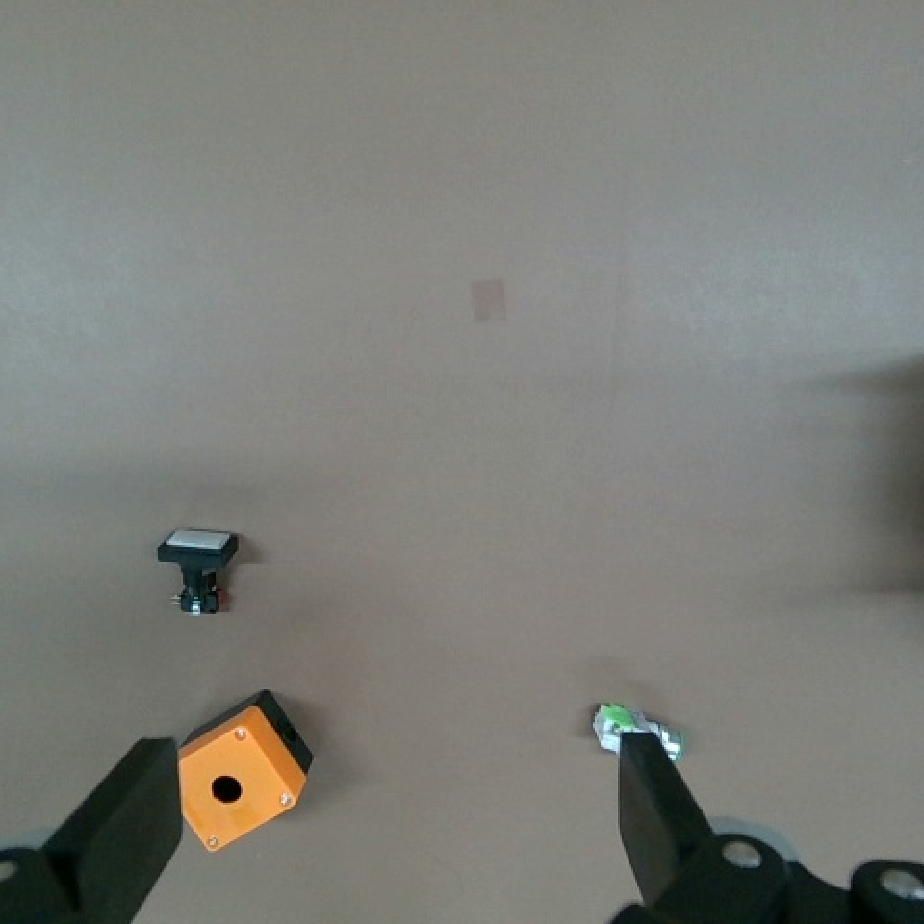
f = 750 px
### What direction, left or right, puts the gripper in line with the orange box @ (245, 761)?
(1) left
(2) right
(1) left

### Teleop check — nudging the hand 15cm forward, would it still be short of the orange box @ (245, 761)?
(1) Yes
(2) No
(1) Yes

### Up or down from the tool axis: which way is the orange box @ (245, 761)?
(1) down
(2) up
(1) down

